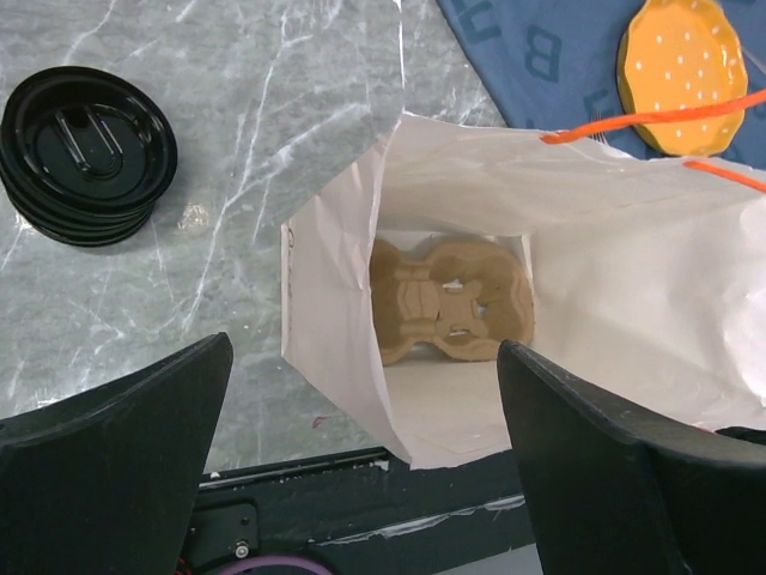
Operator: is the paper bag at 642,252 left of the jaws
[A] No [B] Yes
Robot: A
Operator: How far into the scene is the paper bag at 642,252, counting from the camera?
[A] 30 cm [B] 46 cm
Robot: A
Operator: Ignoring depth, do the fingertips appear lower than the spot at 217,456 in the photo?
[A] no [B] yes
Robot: A
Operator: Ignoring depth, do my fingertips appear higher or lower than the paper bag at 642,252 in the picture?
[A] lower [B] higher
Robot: A
